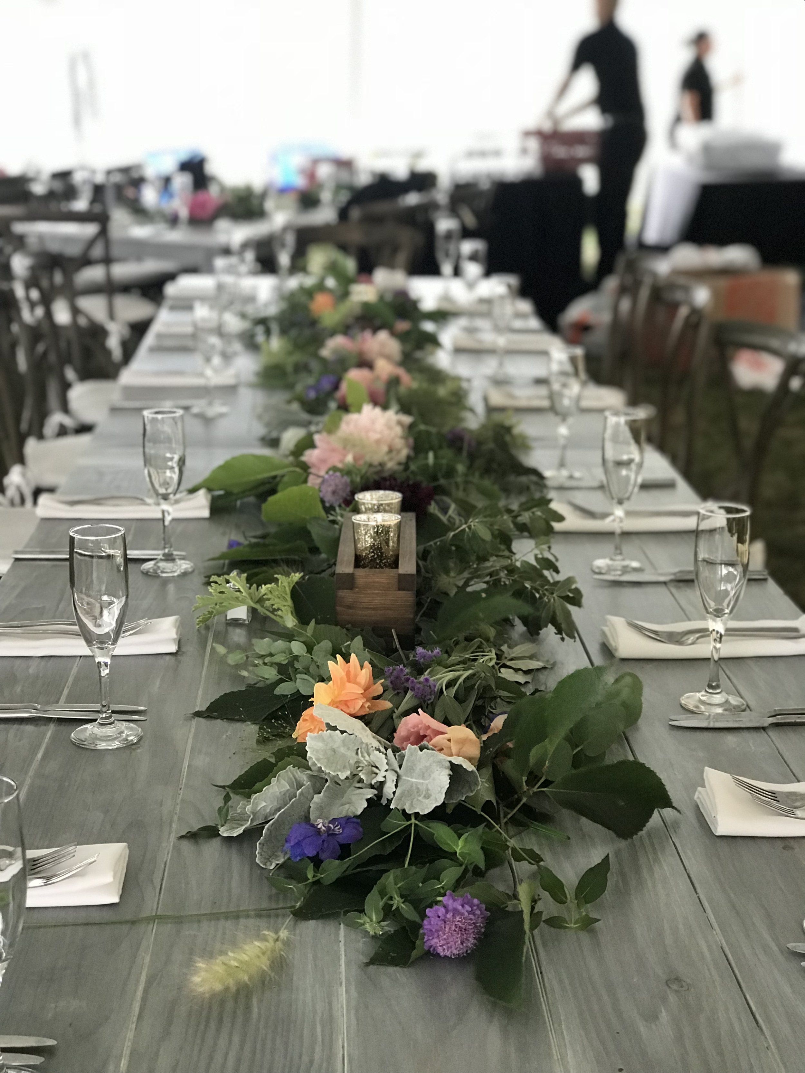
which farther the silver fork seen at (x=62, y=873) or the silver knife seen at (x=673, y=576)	the silver knife
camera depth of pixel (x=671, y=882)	5.1 feet
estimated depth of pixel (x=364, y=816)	5.1 feet
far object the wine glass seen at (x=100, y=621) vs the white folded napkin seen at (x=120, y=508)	the white folded napkin
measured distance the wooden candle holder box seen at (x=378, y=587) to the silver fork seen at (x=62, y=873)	1.6 feet
